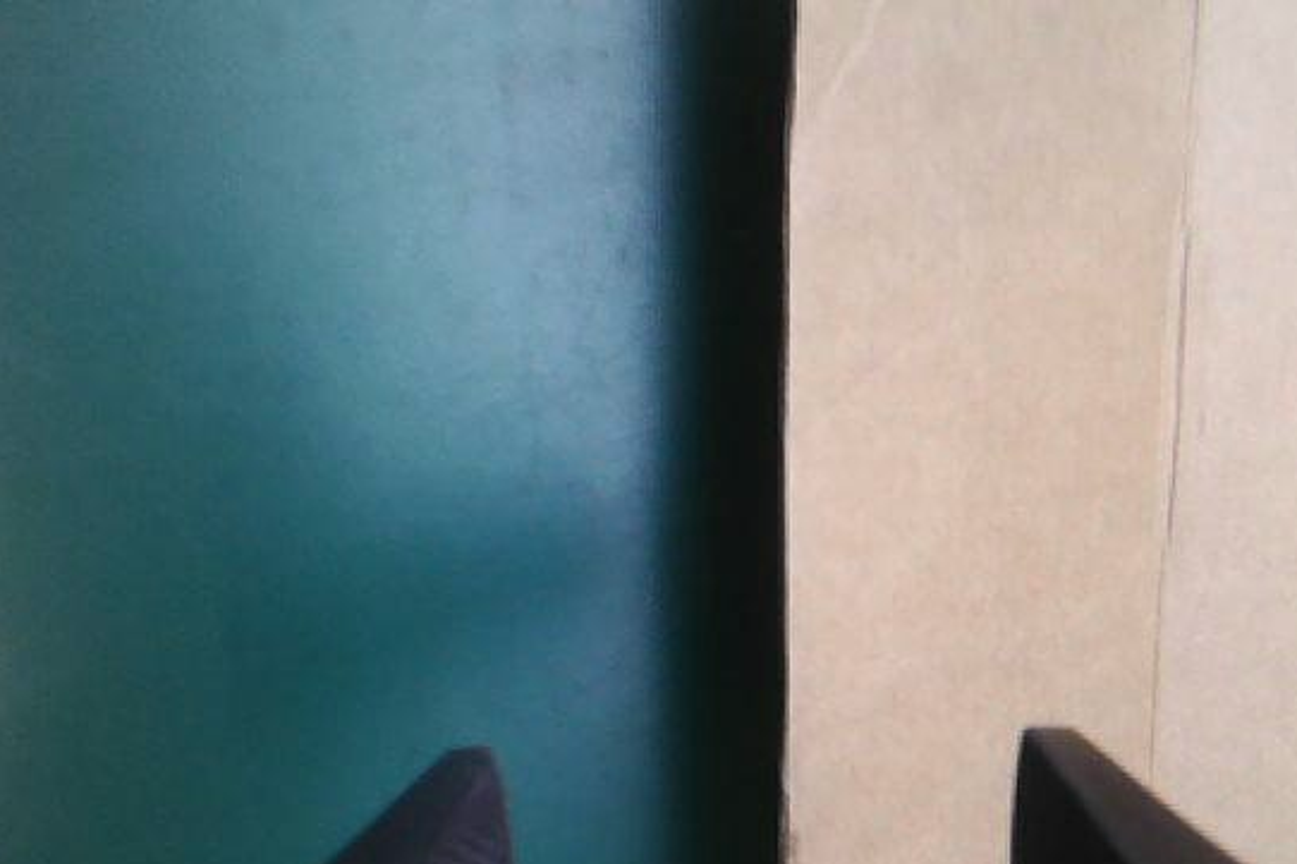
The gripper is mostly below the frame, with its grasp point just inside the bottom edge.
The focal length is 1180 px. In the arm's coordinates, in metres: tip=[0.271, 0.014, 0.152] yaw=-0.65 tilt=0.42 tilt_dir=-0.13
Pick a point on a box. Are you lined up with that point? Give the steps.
Box: pixel (999, 479)
Where the gripper would land: (566, 628)
Offset right in the picture ≈ 0.085 m
Offset up in the picture ≈ 0.020 m
Picture right, in the arm's axes = (cos(yaw), sin(yaw)) = (cos(-0.65), sin(-0.65)) = (0.796, -0.605)
Picture up, in the arm's axes = (-sin(yaw), cos(yaw)) = (0.605, 0.796)
Move = offset right × picture right + offset up × picture up = 0.085 × (0.796, -0.605) + 0.020 × (0.605, 0.796) = (0.080, -0.036) m
New position = tip + move = (0.271, 0.014) + (0.080, -0.036) = (0.351, -0.022) m
Length of the move = √(0.080² + (-0.036)²) = 0.088 m
Lined up (within 0.02 m)? 0.088 ≥ 0.02, so no
